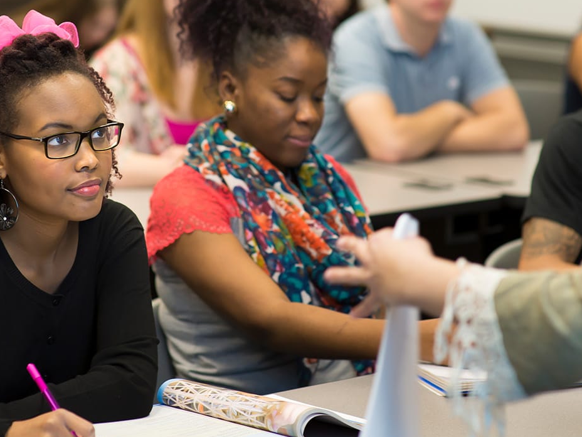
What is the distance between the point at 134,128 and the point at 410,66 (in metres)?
1.04

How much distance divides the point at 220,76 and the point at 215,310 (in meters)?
0.49

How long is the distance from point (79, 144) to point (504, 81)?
8.14 feet

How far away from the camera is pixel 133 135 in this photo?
3.27m

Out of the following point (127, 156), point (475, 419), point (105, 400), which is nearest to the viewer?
point (475, 419)

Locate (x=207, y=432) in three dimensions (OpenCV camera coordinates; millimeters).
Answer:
(-114, 291, 1509)

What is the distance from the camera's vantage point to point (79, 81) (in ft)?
5.33

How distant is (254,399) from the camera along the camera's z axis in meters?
1.58

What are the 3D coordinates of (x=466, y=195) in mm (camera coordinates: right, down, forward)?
(484, -63, 3044)

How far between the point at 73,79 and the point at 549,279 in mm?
861

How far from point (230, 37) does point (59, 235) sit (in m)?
0.65

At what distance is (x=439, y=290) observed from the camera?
3.38ft

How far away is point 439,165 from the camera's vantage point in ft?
11.5

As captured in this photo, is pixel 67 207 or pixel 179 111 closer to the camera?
pixel 67 207

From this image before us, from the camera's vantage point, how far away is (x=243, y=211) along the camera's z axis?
78.5 inches

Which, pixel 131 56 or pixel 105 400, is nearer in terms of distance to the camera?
pixel 105 400

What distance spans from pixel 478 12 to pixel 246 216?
14.2 ft

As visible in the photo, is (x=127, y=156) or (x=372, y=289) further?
(x=127, y=156)

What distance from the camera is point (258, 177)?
205 centimetres

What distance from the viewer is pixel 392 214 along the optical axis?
111 inches

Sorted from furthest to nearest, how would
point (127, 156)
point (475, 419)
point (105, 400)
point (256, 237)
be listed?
1. point (127, 156)
2. point (256, 237)
3. point (105, 400)
4. point (475, 419)

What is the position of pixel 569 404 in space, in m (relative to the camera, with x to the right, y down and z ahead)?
(0.42, 0.28, 1.69)

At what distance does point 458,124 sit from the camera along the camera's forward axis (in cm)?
369
